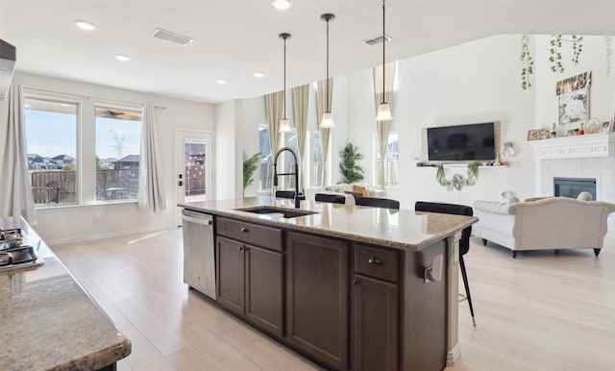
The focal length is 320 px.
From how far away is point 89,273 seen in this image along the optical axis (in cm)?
366

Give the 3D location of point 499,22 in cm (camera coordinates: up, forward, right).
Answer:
(153, 295, 180)

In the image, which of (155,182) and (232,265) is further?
(155,182)

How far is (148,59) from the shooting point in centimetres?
399

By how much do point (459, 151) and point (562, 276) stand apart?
4.50m

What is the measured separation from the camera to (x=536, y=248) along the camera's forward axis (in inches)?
167

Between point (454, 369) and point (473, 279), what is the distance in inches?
69.2

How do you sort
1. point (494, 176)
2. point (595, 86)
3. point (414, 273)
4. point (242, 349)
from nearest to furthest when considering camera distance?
point (414, 273) → point (242, 349) → point (595, 86) → point (494, 176)

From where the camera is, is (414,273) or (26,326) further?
(414,273)

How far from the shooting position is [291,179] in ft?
27.1

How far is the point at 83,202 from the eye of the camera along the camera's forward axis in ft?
17.1

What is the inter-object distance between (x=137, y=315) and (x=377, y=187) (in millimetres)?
7336

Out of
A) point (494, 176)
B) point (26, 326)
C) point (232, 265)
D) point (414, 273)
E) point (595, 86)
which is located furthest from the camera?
point (494, 176)

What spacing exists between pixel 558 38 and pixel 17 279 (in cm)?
554

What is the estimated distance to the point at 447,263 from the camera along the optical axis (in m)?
1.95

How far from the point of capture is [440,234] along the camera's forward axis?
5.60 feet

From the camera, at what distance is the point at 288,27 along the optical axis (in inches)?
123

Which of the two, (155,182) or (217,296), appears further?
(155,182)

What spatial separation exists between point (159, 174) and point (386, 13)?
474 cm

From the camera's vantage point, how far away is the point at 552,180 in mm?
6219

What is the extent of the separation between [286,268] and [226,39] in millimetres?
2627

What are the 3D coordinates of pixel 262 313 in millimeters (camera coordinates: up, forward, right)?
(-929, 2281, -323)

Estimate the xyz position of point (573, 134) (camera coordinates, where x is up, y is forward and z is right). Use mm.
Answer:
(917, 5621, 4739)
